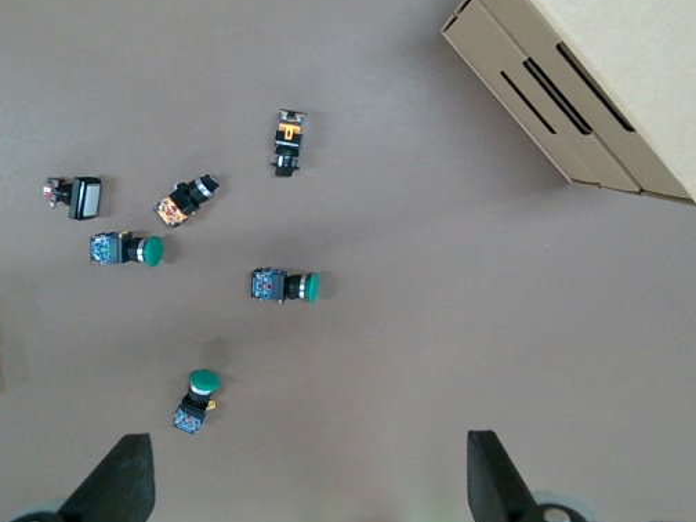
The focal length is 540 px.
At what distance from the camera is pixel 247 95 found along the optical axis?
62.7 cm

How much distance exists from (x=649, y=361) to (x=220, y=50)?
0.665 metres

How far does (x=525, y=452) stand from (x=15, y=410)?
690 mm

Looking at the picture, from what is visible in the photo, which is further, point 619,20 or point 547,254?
point 547,254

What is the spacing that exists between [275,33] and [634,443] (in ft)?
2.306

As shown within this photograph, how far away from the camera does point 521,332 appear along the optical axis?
2.261ft

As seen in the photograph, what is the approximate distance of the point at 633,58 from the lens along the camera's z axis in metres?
0.378

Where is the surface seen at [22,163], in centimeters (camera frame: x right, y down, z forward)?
(-39.9, -12.0, 64.6)

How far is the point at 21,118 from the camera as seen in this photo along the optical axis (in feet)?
2.081

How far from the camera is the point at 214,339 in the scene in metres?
0.693

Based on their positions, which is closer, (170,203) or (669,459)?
(170,203)

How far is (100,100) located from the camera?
629mm

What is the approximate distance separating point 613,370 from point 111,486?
70.8 centimetres

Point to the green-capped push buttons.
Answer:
[285,285]

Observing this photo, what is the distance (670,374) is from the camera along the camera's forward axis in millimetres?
700

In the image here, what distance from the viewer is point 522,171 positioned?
64.4 cm

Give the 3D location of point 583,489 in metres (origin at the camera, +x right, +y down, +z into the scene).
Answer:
(0.323, 0.313, 0.738)

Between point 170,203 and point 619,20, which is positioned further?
point 170,203
